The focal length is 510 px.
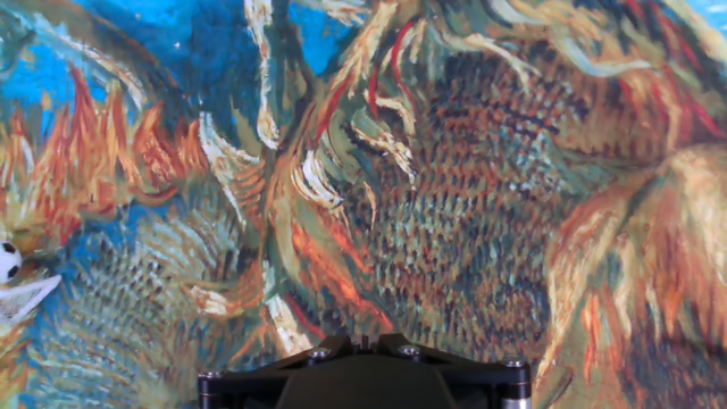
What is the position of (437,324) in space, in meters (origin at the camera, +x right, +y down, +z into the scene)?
(0.053, 0.084, 0.385)

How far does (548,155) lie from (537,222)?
0.049 metres

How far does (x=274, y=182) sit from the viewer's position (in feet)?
1.250

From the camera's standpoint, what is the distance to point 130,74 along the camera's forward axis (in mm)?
378

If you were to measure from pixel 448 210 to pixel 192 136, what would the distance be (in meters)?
0.197

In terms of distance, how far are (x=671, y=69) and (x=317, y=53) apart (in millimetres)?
248

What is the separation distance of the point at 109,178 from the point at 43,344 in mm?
143

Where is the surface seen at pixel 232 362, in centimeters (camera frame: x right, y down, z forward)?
(-10.4, 11.6, 39.5)

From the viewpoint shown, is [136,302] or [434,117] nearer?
[434,117]

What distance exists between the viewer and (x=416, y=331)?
1.269ft

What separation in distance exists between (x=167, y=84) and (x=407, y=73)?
17.6 centimetres

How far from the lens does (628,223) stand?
1.210ft

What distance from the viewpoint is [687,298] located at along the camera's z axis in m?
0.372

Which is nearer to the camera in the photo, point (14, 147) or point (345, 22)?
point (345, 22)

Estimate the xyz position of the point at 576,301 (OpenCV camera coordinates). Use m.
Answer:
(0.153, 0.066, 0.378)

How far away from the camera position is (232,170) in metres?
0.384

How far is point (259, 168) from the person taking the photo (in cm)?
38.2

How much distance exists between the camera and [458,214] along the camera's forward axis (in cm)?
37.6

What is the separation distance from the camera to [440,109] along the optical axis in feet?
1.208

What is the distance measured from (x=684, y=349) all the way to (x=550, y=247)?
124 millimetres
